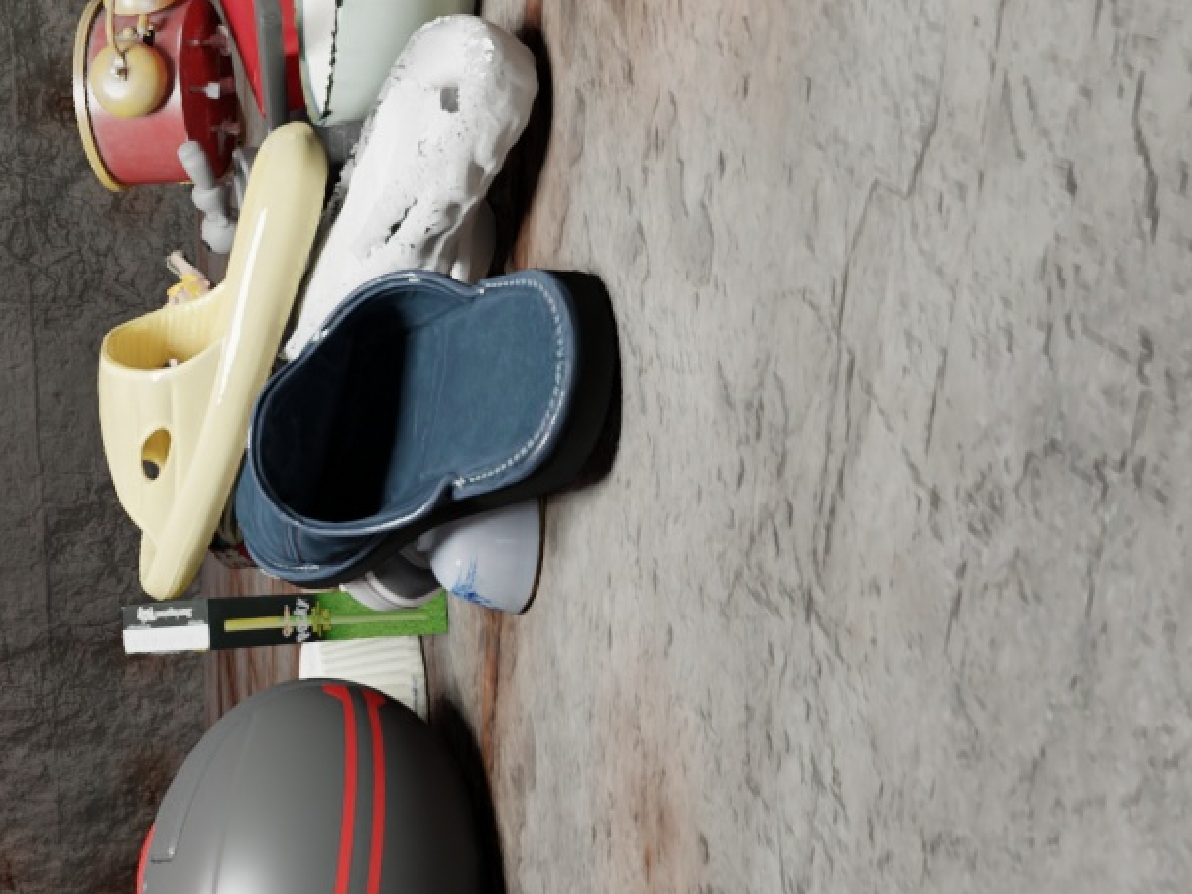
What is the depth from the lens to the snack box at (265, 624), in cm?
93.9
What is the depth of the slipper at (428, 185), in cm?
79.6
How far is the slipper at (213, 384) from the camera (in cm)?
90.0
